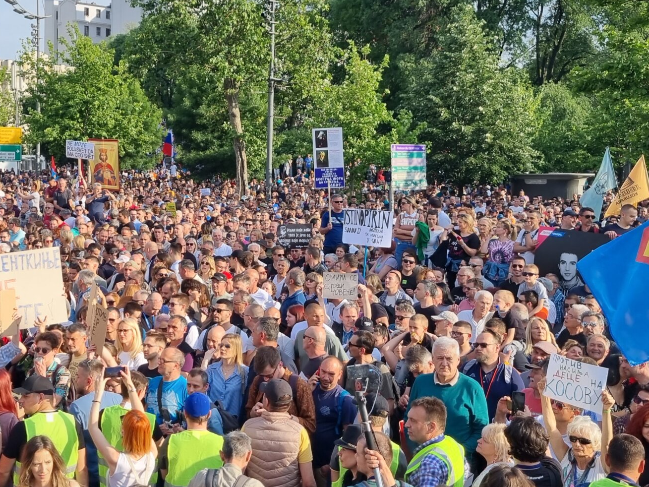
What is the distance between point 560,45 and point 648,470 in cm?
4909

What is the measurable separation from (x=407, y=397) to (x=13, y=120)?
56177 mm

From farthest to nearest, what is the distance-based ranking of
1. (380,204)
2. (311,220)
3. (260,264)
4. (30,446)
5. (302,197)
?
(302,197), (380,204), (311,220), (260,264), (30,446)

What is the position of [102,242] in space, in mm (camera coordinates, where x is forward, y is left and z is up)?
(15448, 3549, 9)

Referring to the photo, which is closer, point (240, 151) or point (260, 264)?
point (260, 264)

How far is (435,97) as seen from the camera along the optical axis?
32.6 meters

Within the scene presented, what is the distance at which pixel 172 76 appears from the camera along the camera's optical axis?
31.7 metres

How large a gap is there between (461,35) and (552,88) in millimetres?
13387

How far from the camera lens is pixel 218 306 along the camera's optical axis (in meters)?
8.91

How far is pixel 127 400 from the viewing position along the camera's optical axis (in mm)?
6338

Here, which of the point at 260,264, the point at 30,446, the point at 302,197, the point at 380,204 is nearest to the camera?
the point at 30,446

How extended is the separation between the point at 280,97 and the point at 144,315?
77.1 ft

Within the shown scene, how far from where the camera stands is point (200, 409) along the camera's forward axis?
18.9ft

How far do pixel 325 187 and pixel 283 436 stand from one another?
15.4m

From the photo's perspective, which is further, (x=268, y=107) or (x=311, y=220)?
(x=268, y=107)

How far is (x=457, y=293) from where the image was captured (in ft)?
45.4

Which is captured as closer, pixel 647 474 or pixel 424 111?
pixel 647 474

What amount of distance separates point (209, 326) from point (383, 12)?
142 ft

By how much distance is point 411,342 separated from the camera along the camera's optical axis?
852cm

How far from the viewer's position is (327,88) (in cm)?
3221

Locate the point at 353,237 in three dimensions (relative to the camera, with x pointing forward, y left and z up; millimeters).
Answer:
(13125, -370, 85)

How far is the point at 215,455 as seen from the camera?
5.72m

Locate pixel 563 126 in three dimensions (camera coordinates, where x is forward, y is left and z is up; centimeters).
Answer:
(4075, -958, 473)
